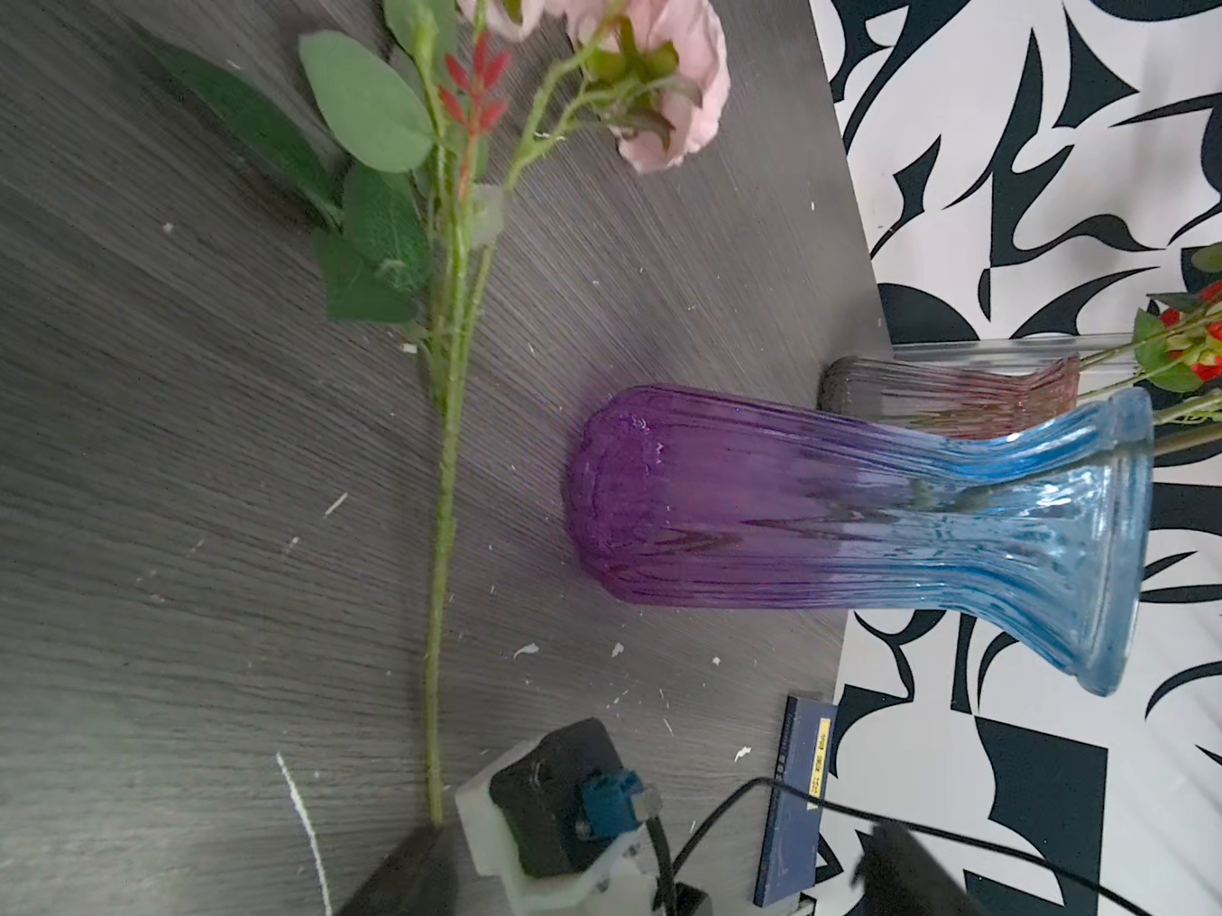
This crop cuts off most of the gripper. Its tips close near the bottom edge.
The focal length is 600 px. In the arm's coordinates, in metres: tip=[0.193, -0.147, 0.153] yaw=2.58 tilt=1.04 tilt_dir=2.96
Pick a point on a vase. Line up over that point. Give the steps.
Vase: at (729, 501)
Where the gripper would land: (202, 670)
Offset right in the image ≈ 0.162 m
Offset up in the image ≈ 0.035 m
Image right, in the arm's axes = (cos(yaw), sin(yaw)) = (cos(2.58), sin(2.58)) = (-0.846, 0.533)
Image up, in the arm's axes = (-sin(yaw), cos(yaw)) = (-0.533, -0.846)
Move = offset right × image right + offset up × image up = 0.162 × (-0.846, 0.533) + 0.035 × (-0.533, -0.846) = (-0.156, 0.057) m
Goal = tip + move = (0.193, -0.147) + (-0.156, 0.057) = (0.037, -0.090) m
Length of the move = √((-0.156)² + 0.057²) = 0.166 m
Already lined up (within 0.02 m)? 0.166 ≥ 0.02, so no
